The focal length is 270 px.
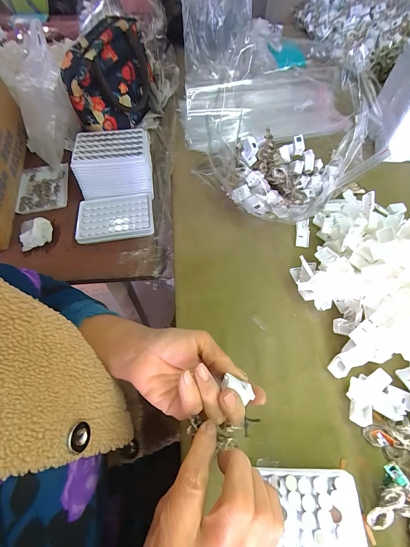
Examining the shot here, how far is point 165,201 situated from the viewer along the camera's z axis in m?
0.498

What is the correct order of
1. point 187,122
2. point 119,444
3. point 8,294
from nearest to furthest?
point 8,294 < point 119,444 < point 187,122

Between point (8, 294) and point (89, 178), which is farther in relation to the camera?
point (89, 178)

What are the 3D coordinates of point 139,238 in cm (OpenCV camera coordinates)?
(-11.4, -6.1, 46.8)

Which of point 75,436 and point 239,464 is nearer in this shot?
point 239,464

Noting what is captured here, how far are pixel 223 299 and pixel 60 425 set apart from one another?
0.224 metres

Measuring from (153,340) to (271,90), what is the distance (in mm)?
619

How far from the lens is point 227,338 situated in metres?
0.340

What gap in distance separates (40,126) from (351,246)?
1.918ft

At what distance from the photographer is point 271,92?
609 millimetres

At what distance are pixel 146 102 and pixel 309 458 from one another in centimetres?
70.6

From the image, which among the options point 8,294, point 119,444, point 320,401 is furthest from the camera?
point 320,401

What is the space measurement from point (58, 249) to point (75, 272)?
6.3 cm

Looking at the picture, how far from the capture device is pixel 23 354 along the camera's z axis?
21.6 centimetres

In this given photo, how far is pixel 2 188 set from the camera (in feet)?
1.521

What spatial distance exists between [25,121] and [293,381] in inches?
25.65

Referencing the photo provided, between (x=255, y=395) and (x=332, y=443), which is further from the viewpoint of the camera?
(x=332, y=443)

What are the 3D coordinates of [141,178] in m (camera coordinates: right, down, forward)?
(-0.114, -0.169, 0.483)

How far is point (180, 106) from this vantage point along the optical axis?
60.7 centimetres

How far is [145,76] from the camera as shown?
0.600 meters

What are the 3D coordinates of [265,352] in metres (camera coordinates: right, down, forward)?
(0.075, 0.097, 0.331)

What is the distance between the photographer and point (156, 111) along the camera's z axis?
62.0 cm

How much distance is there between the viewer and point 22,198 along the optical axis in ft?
1.694
